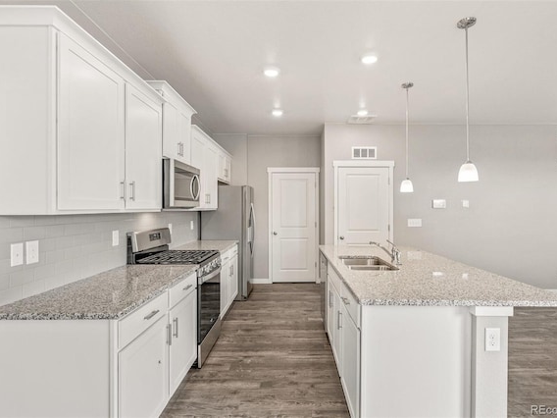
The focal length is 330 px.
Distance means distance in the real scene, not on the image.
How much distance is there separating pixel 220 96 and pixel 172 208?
1.63 meters

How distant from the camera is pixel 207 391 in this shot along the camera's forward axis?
2.52m

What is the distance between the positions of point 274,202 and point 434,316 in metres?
4.31

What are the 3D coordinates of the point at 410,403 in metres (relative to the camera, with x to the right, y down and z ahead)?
(0.71, 1.05, 1.78)

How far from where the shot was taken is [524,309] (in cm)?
441

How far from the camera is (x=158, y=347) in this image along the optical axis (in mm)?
2022

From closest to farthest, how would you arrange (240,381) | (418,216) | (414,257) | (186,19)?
(186,19) → (240,381) → (414,257) → (418,216)

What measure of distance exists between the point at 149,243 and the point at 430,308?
8.04ft

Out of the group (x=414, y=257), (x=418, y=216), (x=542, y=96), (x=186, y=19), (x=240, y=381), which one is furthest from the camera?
(x=418, y=216)

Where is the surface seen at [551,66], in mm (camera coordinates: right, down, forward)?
(2533, -1323, 3040)

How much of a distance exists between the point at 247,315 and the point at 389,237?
249cm

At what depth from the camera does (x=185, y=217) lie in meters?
4.48

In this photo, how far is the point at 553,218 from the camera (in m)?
5.18

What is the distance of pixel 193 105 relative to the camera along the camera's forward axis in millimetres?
4222

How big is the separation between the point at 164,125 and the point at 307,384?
2442 millimetres

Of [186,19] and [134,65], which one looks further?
[134,65]

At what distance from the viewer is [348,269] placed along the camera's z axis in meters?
2.59

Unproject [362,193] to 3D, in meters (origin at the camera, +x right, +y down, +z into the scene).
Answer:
(1.31, -0.24, 5.13)

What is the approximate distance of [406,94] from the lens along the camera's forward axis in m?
3.73

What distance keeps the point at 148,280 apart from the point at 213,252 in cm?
116

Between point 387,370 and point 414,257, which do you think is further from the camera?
point 414,257

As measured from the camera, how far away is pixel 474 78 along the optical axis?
10.8 feet

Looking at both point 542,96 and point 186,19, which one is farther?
point 542,96
